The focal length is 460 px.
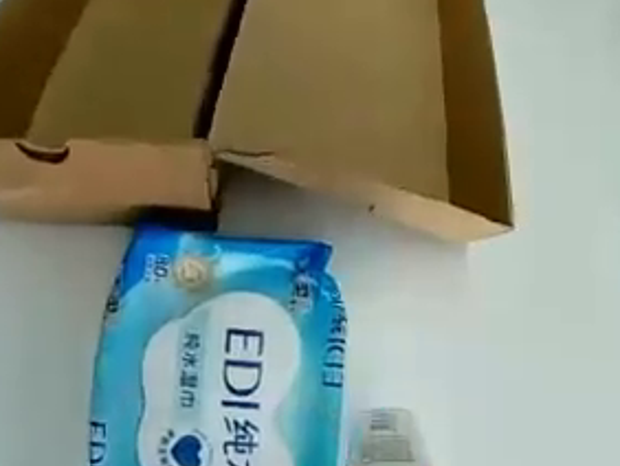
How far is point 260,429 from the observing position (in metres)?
0.193

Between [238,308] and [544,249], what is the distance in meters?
0.202

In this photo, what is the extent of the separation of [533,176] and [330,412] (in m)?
0.219

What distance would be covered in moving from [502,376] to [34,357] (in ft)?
0.898

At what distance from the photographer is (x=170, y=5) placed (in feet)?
1.059

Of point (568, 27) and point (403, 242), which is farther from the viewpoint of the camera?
point (568, 27)

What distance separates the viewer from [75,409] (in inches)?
8.57

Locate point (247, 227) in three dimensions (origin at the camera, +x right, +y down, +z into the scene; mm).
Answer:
(-36, -3, 265)

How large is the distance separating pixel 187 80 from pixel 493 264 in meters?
0.234

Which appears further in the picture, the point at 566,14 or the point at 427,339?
the point at 566,14

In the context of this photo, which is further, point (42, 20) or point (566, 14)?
point (566, 14)

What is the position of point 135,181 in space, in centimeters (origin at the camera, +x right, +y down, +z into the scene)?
(-8.0, -2.5, 20.2)

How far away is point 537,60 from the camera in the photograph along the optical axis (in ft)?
1.153

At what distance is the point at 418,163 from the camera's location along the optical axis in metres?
0.270

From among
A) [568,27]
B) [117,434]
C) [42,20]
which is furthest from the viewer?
[568,27]

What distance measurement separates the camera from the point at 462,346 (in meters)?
0.251

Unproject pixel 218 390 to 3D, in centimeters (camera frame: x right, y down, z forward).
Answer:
(-4.2, 6.8, 19.6)

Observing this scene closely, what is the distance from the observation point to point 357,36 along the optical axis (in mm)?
262

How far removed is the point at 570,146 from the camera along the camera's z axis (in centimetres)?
31.9

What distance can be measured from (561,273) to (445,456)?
0.475ft

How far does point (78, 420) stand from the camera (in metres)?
0.216

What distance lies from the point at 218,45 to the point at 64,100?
0.115 metres

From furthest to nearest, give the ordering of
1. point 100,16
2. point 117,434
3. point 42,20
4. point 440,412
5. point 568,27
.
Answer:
point 568,27 → point 100,16 → point 42,20 → point 440,412 → point 117,434
